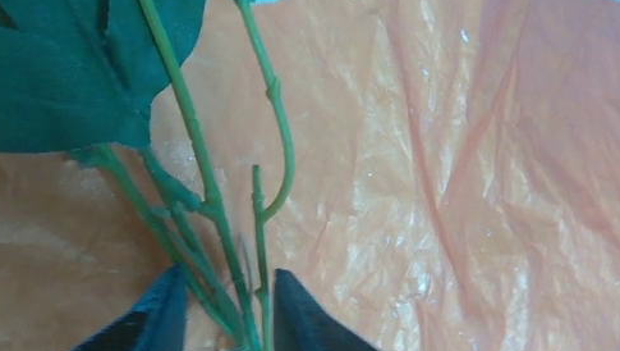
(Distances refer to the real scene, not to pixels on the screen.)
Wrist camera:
Straight-line distance, the spot at [487, 58] to the spot at [209, 172]: 13.6 centimetres.
Of the spot at [147, 208] and the spot at [100, 140], nearest the camera position is the spot at [100, 140].
In camera coordinates, the spot at [487, 58] has a depth of 23.1 centimetres.
Measured from the camera, the closer of the spot at [109, 208] and the spot at [51, 86] is the spot at [51, 86].
